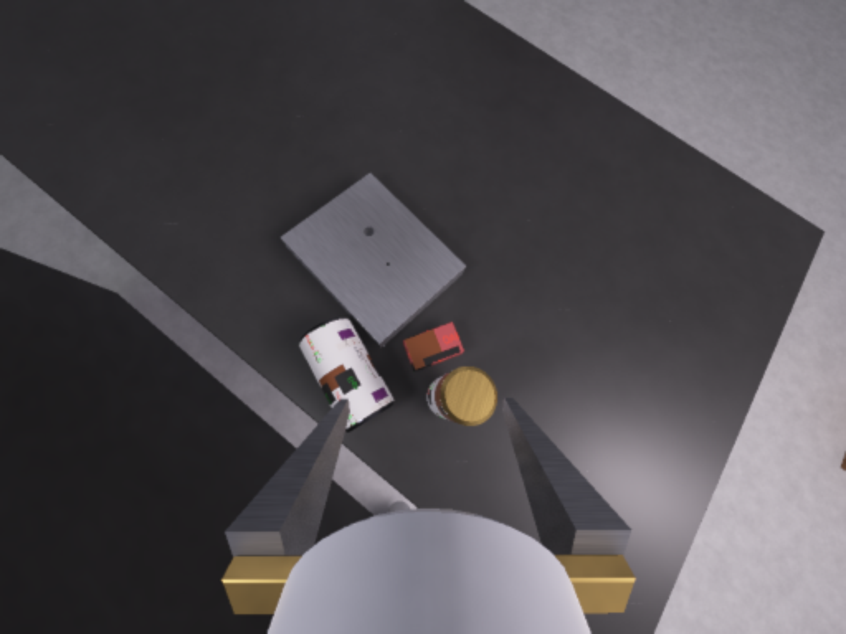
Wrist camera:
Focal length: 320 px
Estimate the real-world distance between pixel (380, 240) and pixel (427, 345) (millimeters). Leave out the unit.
156
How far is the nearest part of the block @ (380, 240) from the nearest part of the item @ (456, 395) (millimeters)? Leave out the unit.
80
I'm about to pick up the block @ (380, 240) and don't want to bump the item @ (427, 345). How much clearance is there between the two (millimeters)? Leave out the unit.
16
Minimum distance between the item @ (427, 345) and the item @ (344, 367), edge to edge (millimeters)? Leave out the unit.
40
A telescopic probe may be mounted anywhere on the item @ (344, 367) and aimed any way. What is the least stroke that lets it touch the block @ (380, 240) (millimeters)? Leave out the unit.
7
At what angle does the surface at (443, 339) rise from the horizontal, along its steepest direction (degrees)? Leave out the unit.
0
